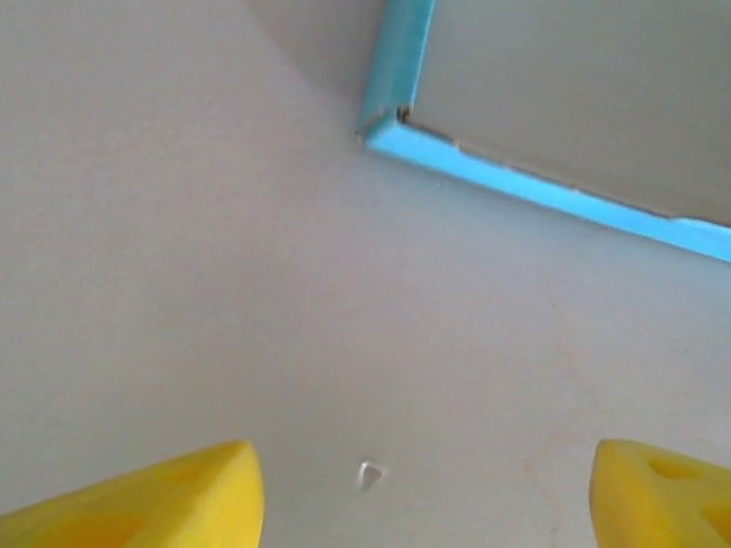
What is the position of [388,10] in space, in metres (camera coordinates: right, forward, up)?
(0.006, 0.147, 0.065)

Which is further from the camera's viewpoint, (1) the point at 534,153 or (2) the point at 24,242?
(1) the point at 534,153

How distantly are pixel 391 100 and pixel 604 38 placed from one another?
6.7cm

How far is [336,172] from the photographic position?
0.143 metres

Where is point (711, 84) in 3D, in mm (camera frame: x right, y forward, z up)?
(101, 168, 55)

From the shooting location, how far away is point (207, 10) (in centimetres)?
13.9

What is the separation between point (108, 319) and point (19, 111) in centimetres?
4.7

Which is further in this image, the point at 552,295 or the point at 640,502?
the point at 552,295

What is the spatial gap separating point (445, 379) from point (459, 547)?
0.128ft

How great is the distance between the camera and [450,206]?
14.8 centimetres

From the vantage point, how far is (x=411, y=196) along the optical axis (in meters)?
0.146

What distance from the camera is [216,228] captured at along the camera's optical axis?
136mm

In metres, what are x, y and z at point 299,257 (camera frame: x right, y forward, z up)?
(-0.015, 0.140, 0.004)

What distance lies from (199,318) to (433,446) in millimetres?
60

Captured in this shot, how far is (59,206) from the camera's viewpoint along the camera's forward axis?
0.426 ft

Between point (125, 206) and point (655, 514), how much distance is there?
0.113 m

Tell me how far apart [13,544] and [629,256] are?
0.144 metres

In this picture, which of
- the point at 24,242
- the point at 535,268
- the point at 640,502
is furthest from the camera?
the point at 535,268

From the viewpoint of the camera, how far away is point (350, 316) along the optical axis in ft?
0.464

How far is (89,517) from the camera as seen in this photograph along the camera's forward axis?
7.6 centimetres

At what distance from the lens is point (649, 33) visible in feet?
0.539

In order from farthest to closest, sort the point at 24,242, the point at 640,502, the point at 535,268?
the point at 535,268
the point at 24,242
the point at 640,502

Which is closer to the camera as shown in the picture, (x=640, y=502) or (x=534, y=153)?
(x=640, y=502)
